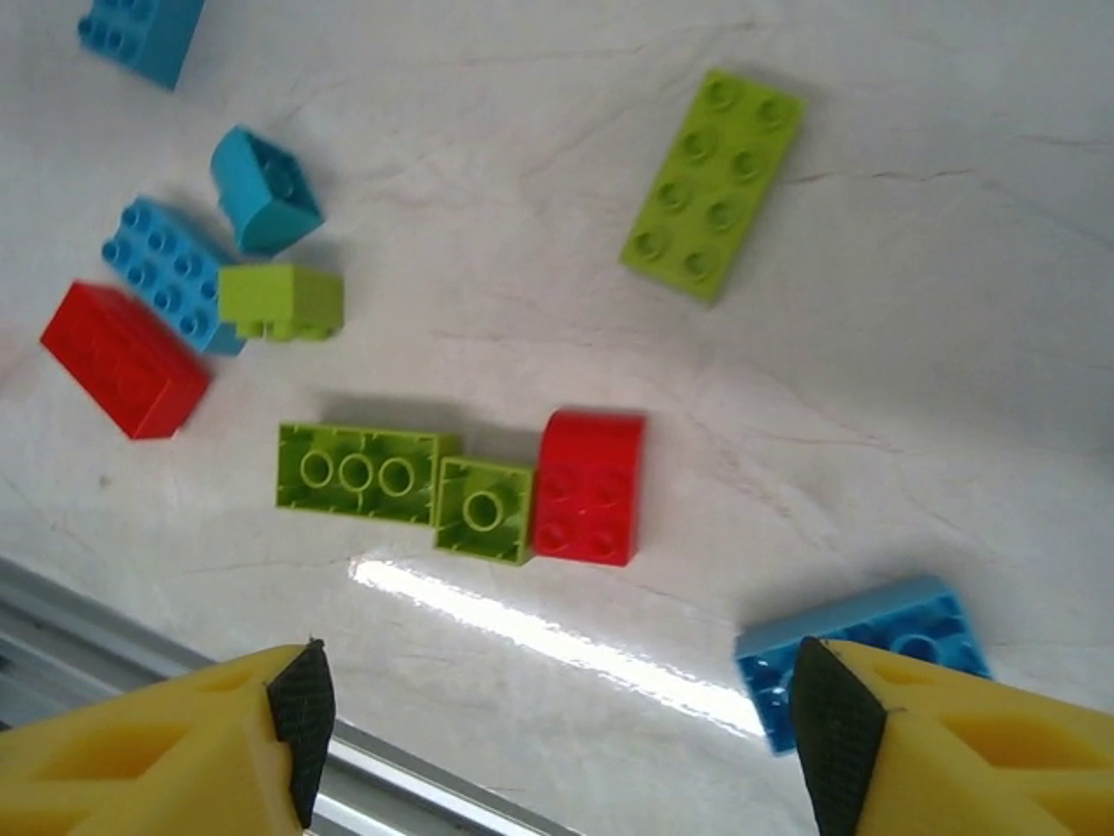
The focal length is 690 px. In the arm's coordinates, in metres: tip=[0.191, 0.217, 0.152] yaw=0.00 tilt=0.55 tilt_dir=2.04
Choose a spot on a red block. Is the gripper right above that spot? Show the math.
Red block: pixel (589, 486)
Going straight down, the gripper lands at: (669, 534)
Gap right in the picture ≈ -0.023 m
Gap up in the picture ≈ 0.017 m
Picture right, in the arm's axes = (cos(yaw), sin(yaw)) = (cos(0.00), sin(0.00)) = (1.000, 0.000)
Picture up, in the arm's axes = (-sin(yaw), cos(yaw)) = (0.000, 1.000)
Move = gap right * picture right + gap up * picture up = -0.023 * (1.000, 0.000) + 0.017 * (0.000, 1.000) = (-0.023, 0.017) m
New position = tip + move = (0.191, 0.217) + (-0.023, 0.017) = (0.168, 0.234) m
Distance to move = sqrt((-0.023)^2 + 0.017^2) = 0.029 m
Lined up (within 0.02 m)? 0.029 >= 0.02, so no
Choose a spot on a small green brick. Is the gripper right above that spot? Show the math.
Small green brick: pixel (486, 509)
Going straight down, the gripper lands at: (669, 534)
Gap right in the picture ≈ -0.059 m
Gap up in the picture ≈ 0.009 m
Picture right, in the arm's axes = (cos(yaw), sin(yaw)) = (cos(0.00), sin(0.00)) = (1.000, 0.000)
Picture up, in the arm's axes = (-sin(yaw), cos(yaw)) = (0.000, 1.000)
Move = gap right * picture right + gap up * picture up = -0.059 * (1.000, 0.000) + 0.009 * (0.000, 1.000) = (-0.059, 0.009) m
New position = tip + move = (0.191, 0.217) + (-0.059, 0.009) = (0.132, 0.226) m
Distance to move = sqrt((-0.059)^2 + 0.009^2) = 0.060 m
Lined up (within 0.02 m)? 0.060 >= 0.02, so no
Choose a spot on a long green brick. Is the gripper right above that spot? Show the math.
Long green brick: pixel (369, 472)
Going straight down, the gripper lands at: (669, 534)
Gap right in the picture ≈ -0.100 m
Gap up in the picture ≈ 0.021 m
Picture right, in the arm's axes = (cos(yaw), sin(yaw)) = (cos(0.00), sin(0.00)) = (1.000, 0.000)
Picture up, in the arm's axes = (-sin(yaw), cos(yaw)) = (0.000, 1.000)
Move = gap right * picture right + gap up * picture up = -0.100 * (1.000, 0.000) + 0.021 * (0.000, 1.000) = (-0.100, 0.021) m
New position = tip + move = (0.191, 0.217) + (-0.100, 0.021) = (0.091, 0.238) m
Distance to move = sqrt((-0.100)^2 + 0.021^2) = 0.102 m
Lined up (within 0.02 m)? 0.102 >= 0.02, so no
